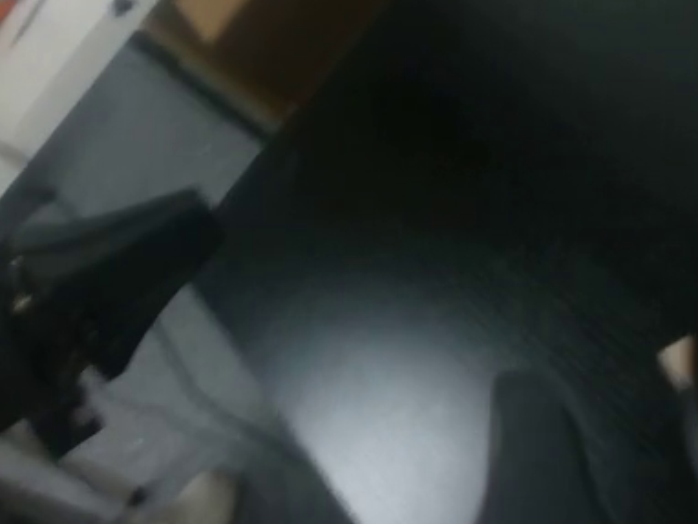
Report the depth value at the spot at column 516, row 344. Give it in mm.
I'd say 500 millimetres.

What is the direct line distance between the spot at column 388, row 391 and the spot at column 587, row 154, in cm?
Just about 15.1 centimetres.

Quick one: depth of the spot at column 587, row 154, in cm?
The camera is 53.8 centimetres from the spot at column 587, row 154.

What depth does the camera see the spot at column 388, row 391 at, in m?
0.541 metres, roughly.

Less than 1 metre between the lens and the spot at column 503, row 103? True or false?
true

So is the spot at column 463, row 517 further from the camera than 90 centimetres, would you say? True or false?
false

